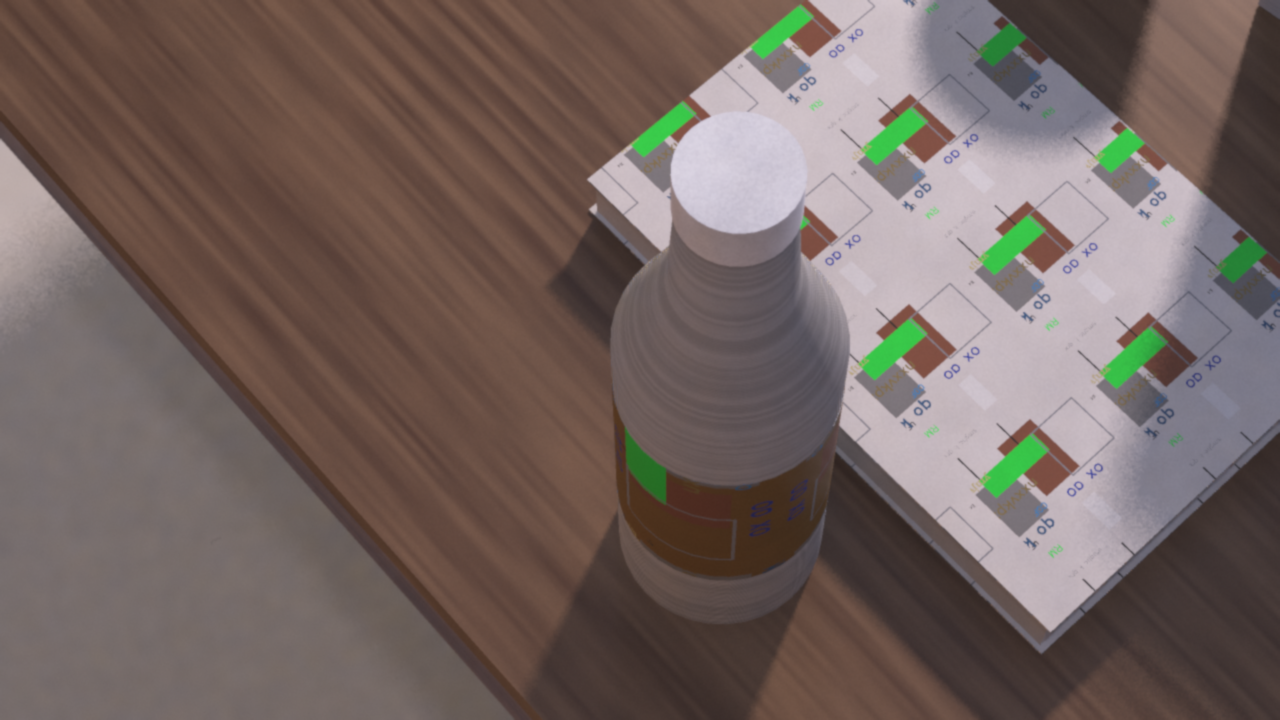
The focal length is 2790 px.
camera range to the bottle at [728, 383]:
66.6 centimeters
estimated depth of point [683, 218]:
61.3 centimeters
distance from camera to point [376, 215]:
86.5 centimeters
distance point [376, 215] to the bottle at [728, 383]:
22.9 centimeters
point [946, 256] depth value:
83.4 centimeters
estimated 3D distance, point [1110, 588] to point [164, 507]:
81.1 centimeters
